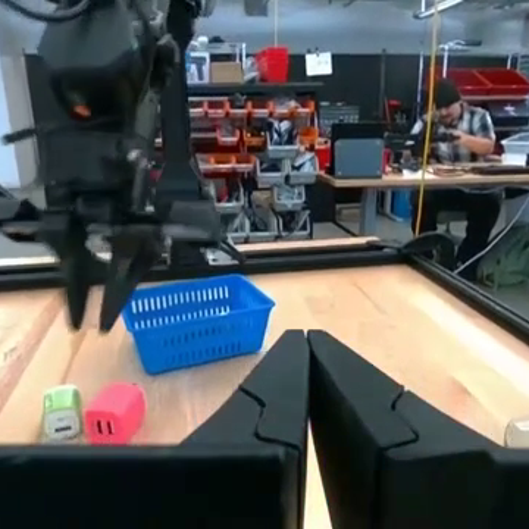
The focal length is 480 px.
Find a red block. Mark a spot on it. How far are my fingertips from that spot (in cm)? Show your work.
Where the fingertips would meet: pixel (304, 348), depth ≈ 10.9 cm
Red block: pixel (113, 418), depth ≈ 36.6 cm
Ahead = object depth - fingertip depth = 36.6 - 10.9 = 25.7 cm
Right of the fingertips ≈ -12.2 cm
Down from the fingertips ≈ 9.7 cm
Distance = sqrt(ahead^2 + right^2 + down^2) = sqrt(25.7^2 + (-12.2)^2 + 9.7^2) = 30.1 cm
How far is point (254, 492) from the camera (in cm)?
3.5
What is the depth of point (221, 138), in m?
2.228
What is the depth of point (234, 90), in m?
2.166
